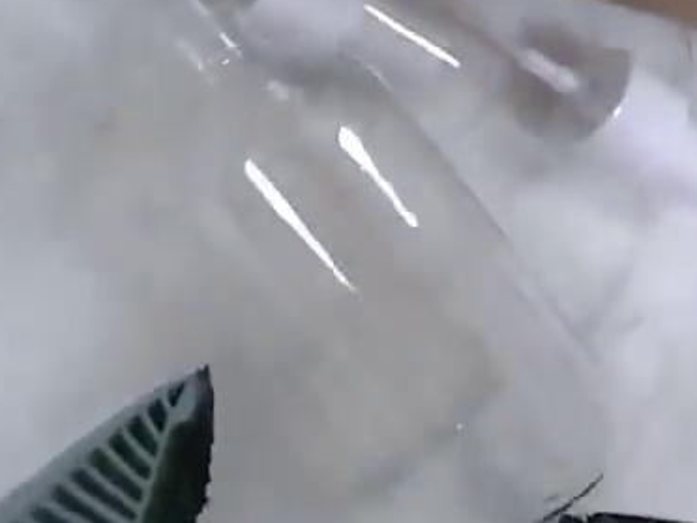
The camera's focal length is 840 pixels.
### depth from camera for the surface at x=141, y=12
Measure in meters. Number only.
0.164

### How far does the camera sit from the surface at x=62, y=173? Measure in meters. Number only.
0.164

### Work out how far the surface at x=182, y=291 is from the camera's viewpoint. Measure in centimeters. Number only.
17.5

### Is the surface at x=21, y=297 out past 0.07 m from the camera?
Yep.

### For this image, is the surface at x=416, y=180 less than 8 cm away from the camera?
Nope.

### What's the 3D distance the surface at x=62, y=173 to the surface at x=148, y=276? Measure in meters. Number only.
0.027

